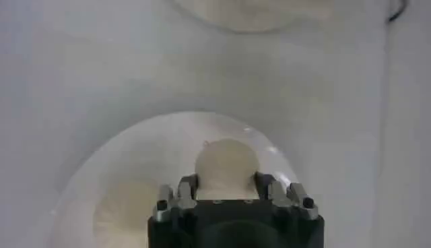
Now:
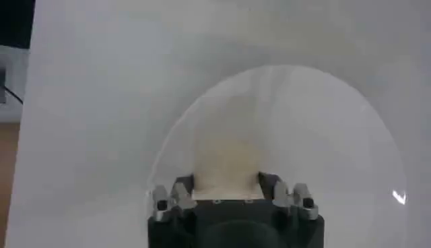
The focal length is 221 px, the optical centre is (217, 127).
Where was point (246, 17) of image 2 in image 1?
[165, 63]
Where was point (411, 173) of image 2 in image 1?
[326, 207]
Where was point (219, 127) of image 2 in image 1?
[130, 170]
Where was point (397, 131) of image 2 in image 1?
[313, 168]
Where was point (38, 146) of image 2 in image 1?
out of view
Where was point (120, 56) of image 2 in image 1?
[33, 101]
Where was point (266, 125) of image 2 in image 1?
[178, 166]
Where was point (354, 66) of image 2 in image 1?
[273, 108]
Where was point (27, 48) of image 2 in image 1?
out of view
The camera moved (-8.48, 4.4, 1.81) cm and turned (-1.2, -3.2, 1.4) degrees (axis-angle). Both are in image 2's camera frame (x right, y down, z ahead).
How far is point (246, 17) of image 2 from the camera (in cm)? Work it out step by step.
Match in image 1: (165, 63)
Lens distortion: small
With the camera's turn undone = (165, 63) rotated by (1.2, 3.2, -1.4) degrees = (176, 60)
Disparity in x = 176 - 246 = -70 px
Pixels from centre = 176 - 217 = -41 px
Depth = (focal length × move right - pixels from centre × move ahead) / disparity = (221 × (-8.48) - (-41) × 1.81) / (-70) = (-1874.08 - (-74.21)) / (-70) = -1799.87 / (-70) = 25.7 cm
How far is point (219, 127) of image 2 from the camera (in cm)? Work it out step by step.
Match in image 1: (130, 170)
Lens distortion: small
With the camera's turn undone = (130, 170) rotated by (1.2, 3.2, -1.4) degrees = (145, 166)
Disparity in x = 145 - 219 = -74 px
Pixels from centre = 145 - 217 = -72 px
Depth = (focal length × move right - pixels from centre × move ahead) / disparity = (221 × (-8.48) - (-72) × 1.81) / (-74) = (-1874.08 - (-130.32)) / (-74) = -1743.76 / (-74) = 23.6 cm
